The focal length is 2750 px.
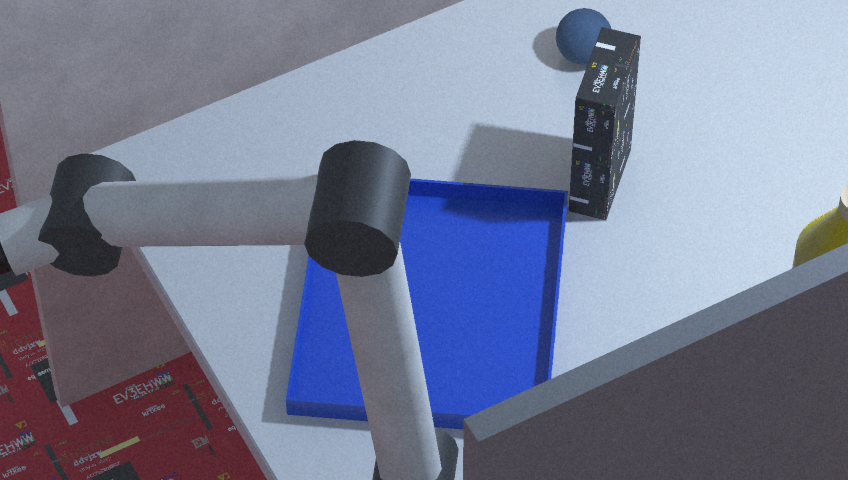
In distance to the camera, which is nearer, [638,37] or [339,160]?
[339,160]

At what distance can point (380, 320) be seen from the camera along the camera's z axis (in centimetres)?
205.8

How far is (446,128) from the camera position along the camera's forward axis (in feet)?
8.895

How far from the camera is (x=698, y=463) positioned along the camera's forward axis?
197.1cm

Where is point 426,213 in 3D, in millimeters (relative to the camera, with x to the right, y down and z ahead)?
(2, -25, 2645)

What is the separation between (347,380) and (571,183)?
291 millimetres

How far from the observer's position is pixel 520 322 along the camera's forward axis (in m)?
2.568

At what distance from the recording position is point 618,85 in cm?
251.9

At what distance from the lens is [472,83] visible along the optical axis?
2.745 metres

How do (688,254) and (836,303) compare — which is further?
(688,254)

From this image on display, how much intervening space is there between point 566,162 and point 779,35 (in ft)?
0.898

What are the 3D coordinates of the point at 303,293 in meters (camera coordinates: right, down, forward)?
(-0.112, 0.050, 2.563)

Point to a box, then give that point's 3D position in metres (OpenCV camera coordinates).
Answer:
(603, 122), at (0.165, -0.108, 2.526)

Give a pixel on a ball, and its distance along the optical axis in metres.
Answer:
(579, 34), 2.716 metres

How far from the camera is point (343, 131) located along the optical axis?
106.68 inches

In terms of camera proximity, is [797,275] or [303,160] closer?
[797,275]

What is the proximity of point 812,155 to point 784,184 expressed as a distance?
0.047m

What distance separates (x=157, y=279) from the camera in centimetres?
260.5

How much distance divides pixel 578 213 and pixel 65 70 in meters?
0.640
